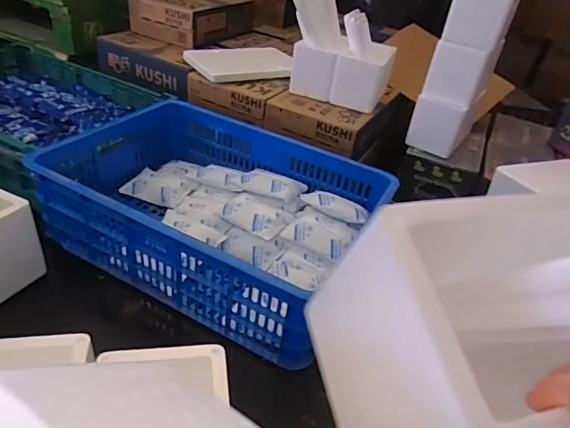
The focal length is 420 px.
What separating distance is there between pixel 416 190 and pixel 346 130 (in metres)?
0.263

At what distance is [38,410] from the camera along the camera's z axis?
0.160 m

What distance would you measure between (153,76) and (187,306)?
0.859m

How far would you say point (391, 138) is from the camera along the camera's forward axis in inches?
52.79

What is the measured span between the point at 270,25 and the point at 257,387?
1.551 meters

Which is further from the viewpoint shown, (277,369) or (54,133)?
(54,133)

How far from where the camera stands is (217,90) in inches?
46.68

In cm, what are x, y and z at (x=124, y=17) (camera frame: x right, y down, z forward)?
(-55.5, -67.7, 146.5)

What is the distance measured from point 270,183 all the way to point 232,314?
33.0cm

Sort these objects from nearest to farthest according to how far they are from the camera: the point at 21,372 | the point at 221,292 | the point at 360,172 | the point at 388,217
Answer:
the point at 21,372 < the point at 388,217 < the point at 221,292 < the point at 360,172

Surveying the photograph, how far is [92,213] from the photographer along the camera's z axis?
73.5 cm

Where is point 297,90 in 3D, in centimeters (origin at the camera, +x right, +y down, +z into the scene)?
(3.5, -34.3, 117.8)

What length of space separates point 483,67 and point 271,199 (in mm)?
584

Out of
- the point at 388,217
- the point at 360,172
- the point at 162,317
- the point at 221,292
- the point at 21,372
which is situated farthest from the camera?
the point at 360,172

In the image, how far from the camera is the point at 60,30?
53.65 inches

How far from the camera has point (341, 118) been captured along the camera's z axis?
1.107 meters

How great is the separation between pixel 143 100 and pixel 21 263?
0.584 metres

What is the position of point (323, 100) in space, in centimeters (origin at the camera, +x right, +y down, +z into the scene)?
(10.5, -31.4, 117.1)

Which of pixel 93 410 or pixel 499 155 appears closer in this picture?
pixel 93 410

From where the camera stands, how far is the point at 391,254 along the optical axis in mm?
263

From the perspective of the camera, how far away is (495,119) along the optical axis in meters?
1.343

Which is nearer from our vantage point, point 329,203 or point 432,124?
point 329,203

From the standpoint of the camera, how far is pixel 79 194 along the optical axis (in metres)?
0.711
